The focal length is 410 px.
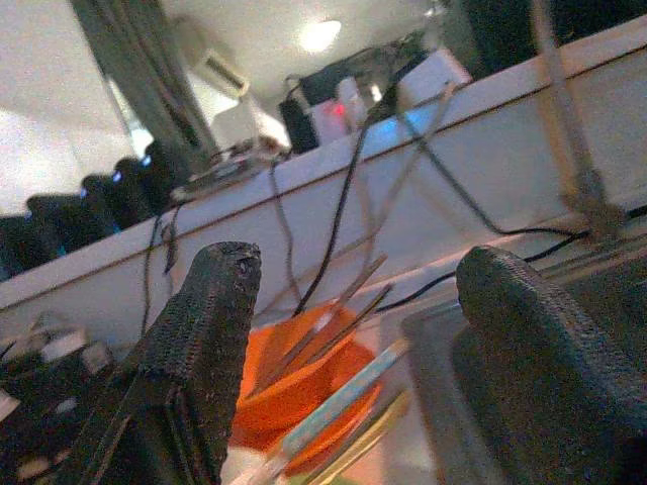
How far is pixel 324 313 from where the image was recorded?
0.435 metres

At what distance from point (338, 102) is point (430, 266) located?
0.254 m

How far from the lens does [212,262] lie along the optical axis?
0.090 metres

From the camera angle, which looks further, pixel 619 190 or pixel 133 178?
pixel 133 178

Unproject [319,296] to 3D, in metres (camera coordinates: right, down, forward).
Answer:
(-0.009, 0.072, 0.549)

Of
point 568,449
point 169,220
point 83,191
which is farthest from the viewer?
point 83,191

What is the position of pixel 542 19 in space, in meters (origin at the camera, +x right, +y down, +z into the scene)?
(0.226, -0.235, 0.422)

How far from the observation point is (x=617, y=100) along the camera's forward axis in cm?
45.0

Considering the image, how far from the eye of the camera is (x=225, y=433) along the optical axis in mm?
76

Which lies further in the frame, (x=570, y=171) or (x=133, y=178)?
(x=133, y=178)

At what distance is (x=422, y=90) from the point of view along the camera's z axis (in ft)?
1.557

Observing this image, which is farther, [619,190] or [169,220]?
[169,220]

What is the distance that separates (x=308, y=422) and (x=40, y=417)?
466 mm

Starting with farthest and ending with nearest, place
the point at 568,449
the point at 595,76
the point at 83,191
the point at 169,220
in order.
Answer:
the point at 83,191, the point at 169,220, the point at 595,76, the point at 568,449

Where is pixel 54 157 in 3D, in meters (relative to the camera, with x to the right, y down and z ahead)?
(-0.596, -0.189, 0.881)

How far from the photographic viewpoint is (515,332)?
0.254 ft

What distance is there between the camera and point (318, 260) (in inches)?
21.10

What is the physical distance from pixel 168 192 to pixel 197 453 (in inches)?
23.00

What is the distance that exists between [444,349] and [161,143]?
18.68 inches

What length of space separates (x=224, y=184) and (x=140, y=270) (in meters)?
0.187

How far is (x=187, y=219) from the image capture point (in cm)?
54.4

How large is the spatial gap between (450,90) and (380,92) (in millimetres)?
103

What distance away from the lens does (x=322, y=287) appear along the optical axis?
548 millimetres
